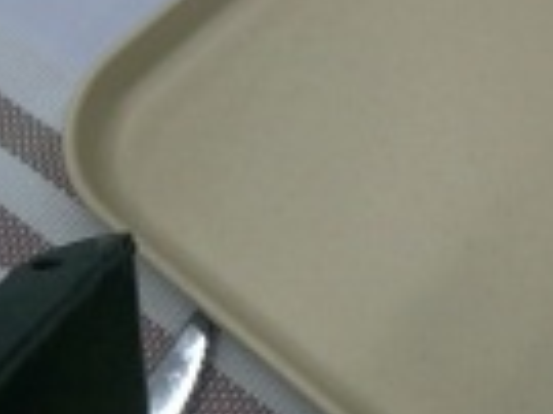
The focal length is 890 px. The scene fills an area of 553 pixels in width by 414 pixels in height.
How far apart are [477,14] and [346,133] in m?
0.052

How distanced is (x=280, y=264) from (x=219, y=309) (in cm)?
2.2

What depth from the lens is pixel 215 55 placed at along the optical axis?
0.801 ft

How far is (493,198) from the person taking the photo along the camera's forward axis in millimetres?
212

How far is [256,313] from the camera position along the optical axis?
8.12 inches

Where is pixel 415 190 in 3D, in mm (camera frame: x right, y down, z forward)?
(35, -4, 216)

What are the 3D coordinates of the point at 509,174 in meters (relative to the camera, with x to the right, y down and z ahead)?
(0.058, -0.008, 0.215)

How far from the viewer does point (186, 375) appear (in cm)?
20.2

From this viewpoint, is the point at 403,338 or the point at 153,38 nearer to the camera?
the point at 403,338

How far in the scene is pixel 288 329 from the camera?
20.3 centimetres

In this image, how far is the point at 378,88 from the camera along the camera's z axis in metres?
0.233

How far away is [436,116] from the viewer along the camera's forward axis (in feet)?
0.742

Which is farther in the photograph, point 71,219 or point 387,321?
point 71,219

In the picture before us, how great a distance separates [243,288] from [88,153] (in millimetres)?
52

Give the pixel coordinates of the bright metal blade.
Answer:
[161, 407]

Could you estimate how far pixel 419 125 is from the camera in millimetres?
225

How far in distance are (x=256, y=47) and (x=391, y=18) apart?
38 millimetres
